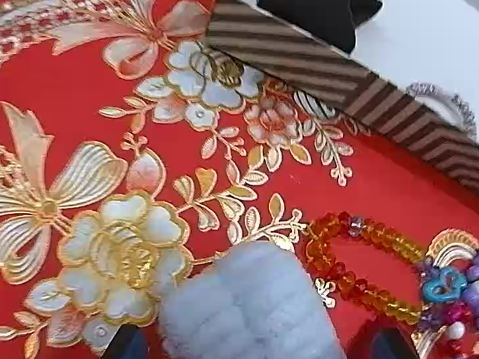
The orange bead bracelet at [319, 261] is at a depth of 174 millimeters.
